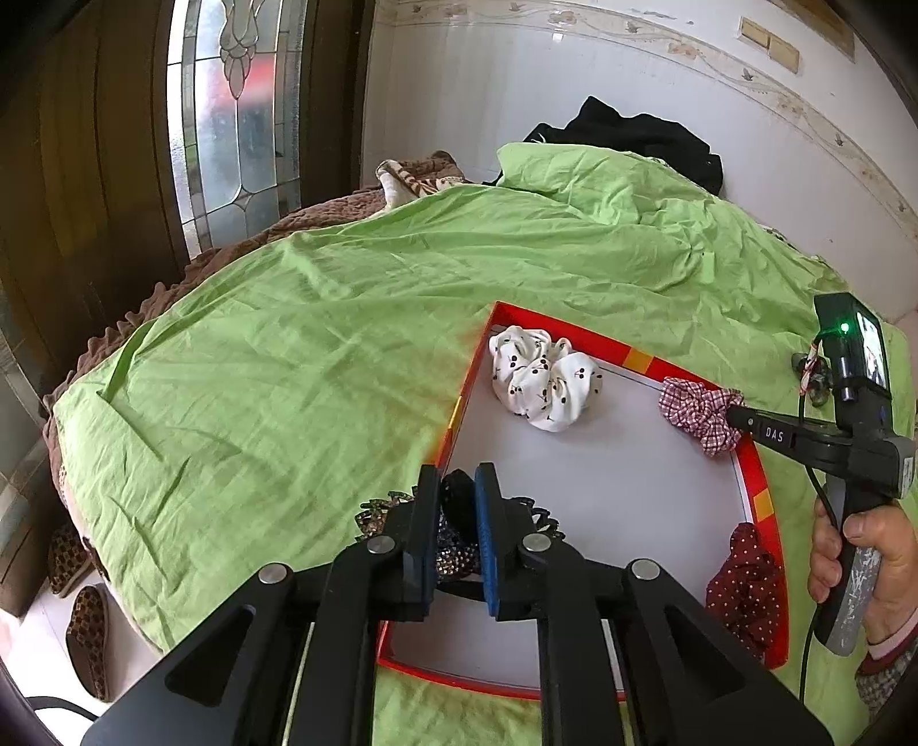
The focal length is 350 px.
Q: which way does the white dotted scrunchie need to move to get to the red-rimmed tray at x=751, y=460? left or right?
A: Right.
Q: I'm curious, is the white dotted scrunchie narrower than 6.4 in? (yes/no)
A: Yes.
